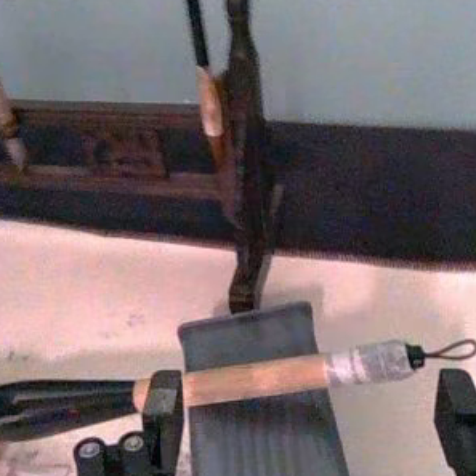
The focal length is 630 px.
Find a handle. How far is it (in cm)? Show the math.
Pixel: (31, 407)
Edge pixels: (54, 381), (60, 431)
Size in pixels = √((60 - 54)² + (431 - 381)²) = 50 px
True size ≈ 2.1 cm
Depth = focal length × true size / size in pixels = 630 × 2.1 / 50 = 26.5 cm
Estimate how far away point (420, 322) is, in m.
0.337
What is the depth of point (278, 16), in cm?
46.2
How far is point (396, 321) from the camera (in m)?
0.340
